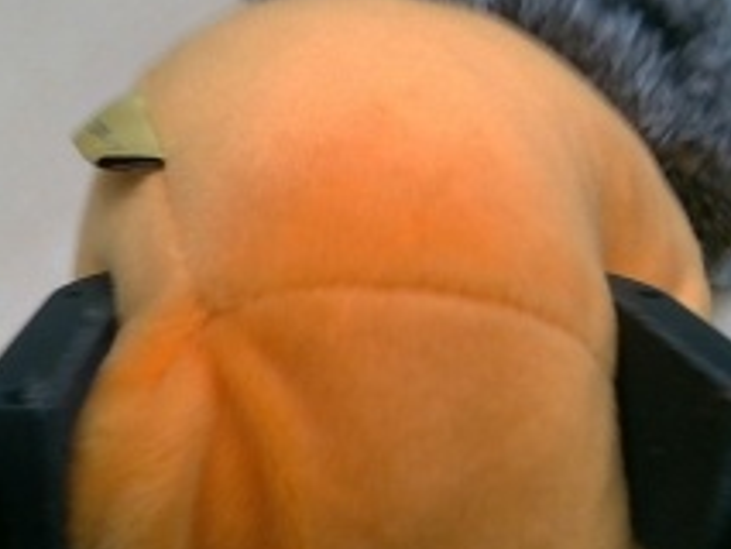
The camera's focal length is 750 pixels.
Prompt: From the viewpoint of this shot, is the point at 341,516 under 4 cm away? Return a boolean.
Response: False

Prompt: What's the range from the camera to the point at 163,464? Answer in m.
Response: 0.07 m

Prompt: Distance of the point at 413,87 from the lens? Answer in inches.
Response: 4 in

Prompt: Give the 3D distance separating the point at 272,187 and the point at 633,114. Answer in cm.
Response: 10 cm

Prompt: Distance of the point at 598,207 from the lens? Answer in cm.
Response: 10 cm

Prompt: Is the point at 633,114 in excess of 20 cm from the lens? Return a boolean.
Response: False

